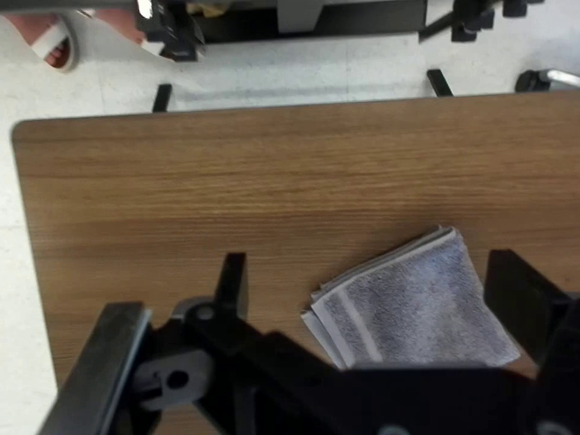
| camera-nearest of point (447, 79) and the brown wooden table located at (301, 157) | brown wooden table located at (301, 157) |
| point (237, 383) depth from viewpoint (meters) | 0.094 |
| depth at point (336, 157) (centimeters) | 46.3 |
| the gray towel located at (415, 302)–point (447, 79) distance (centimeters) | 86.3 |
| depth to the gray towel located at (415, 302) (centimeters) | 46.6 |
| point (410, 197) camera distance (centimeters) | 47.0 |
